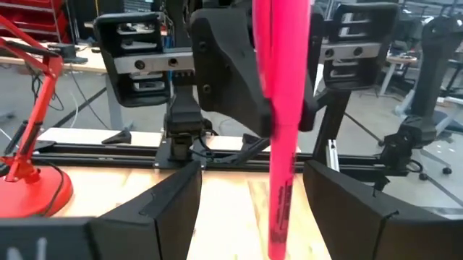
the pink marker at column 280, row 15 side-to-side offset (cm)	0.5 right
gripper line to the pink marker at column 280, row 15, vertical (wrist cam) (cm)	6.5 up
